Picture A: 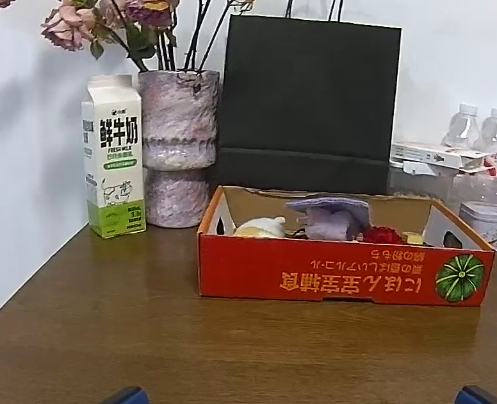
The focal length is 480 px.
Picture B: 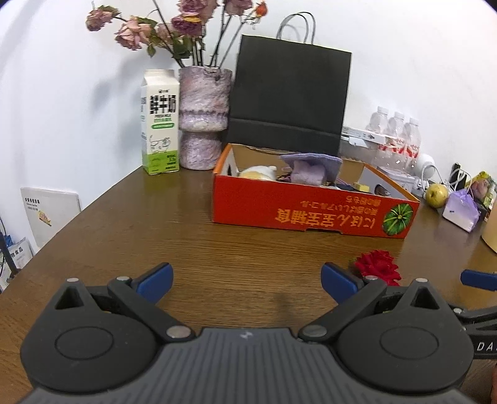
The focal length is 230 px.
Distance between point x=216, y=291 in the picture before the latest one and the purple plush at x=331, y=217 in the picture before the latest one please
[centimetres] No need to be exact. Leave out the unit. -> 16
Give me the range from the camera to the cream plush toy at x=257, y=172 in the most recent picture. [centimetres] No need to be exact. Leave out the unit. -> 35
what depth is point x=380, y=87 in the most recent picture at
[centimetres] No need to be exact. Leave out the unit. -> 52
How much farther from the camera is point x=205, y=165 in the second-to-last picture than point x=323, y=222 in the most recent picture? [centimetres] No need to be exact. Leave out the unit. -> 40
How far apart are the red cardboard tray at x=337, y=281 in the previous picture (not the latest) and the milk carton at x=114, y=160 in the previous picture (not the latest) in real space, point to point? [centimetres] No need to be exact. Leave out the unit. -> 37
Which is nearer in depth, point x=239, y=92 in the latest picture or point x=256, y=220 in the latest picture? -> point x=256, y=220 in the latest picture
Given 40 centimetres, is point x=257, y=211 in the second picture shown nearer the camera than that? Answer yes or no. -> Yes.
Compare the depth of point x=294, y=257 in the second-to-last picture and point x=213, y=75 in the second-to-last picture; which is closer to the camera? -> point x=294, y=257 in the second-to-last picture
